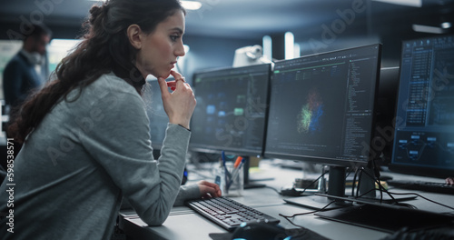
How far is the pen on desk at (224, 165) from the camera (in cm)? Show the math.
Edges: (221, 151), (230, 182)
Actual span ≈ 12.6 cm
Span in pixels = sqrt((230 - 221)^2 + (182 - 151)^2) = 32 px
Focal length ≈ 380 px
Distance from the camera = focal length * actual span / span in pixels = 380 * 12.6 / 32 = 149.6 cm
